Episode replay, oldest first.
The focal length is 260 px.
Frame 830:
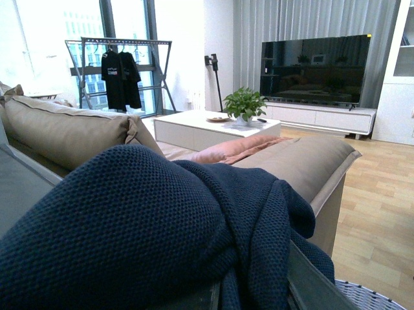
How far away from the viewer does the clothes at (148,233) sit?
I'd estimate 0.059m.
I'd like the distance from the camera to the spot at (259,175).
0.098m from the camera.
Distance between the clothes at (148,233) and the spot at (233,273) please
About 0.023m.
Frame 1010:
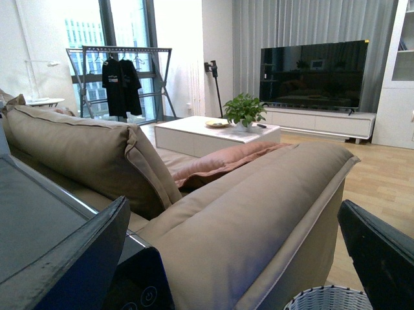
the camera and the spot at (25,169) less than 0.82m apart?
yes
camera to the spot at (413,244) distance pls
Roughly 0.074m from the viewpoint.
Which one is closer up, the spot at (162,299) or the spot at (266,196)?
Going with the spot at (162,299).
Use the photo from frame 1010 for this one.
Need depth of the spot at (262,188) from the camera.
The spot at (262,188) sits about 0.646m away.
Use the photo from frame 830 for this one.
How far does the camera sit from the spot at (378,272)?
The depth is 1.381m.
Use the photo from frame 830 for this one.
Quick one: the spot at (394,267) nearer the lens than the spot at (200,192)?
no
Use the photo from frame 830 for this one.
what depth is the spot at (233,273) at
Roughly 0.063m.
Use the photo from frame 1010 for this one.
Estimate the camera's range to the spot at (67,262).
0.065m from the camera.
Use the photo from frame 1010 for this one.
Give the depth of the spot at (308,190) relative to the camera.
The spot at (308,190) sits about 0.713m away.
